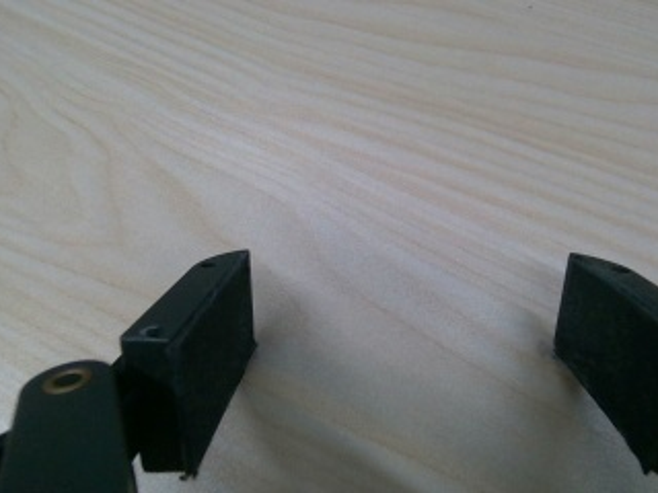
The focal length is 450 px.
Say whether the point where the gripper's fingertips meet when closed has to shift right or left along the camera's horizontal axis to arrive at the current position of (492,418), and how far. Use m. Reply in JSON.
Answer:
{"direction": "right", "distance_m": 0.018}

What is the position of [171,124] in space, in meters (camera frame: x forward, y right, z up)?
(0.143, -0.049, 0.038)

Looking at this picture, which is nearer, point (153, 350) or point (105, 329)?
point (153, 350)

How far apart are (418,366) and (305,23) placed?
13.1 cm

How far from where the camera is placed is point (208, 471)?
91 millimetres

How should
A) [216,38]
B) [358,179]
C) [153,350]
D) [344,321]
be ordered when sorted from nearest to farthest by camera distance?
[153,350] → [344,321] → [358,179] → [216,38]

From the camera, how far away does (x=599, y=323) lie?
0.245 ft

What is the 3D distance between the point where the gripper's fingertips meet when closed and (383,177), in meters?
0.032

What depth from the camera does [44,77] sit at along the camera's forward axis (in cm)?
15.8

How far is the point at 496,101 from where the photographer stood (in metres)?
0.140

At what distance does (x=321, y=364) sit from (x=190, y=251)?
0.046 meters

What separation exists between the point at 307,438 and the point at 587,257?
0.221 feet

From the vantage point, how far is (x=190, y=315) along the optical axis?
65mm

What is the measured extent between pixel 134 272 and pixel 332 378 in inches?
2.26

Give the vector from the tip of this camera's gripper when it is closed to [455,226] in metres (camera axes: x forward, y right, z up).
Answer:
(0.006, 0.017, 0.014)

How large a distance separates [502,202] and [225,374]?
3.37 inches

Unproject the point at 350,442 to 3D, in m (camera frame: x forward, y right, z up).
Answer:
(0.092, 0.005, -0.041)

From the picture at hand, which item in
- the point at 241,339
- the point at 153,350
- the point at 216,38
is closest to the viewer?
the point at 153,350

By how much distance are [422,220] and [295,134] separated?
0.048m

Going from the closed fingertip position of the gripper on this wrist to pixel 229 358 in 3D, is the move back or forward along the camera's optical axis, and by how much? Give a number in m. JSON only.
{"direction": "back", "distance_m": 0.033}

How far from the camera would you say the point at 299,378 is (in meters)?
0.100

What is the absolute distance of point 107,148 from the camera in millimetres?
139

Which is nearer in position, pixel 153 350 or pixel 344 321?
pixel 153 350

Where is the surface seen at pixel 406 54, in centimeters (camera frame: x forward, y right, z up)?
(15.4, 2.7, 6.7)

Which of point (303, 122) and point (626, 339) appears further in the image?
point (303, 122)

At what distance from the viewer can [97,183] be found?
0.433 ft

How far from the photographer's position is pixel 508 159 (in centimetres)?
12.7
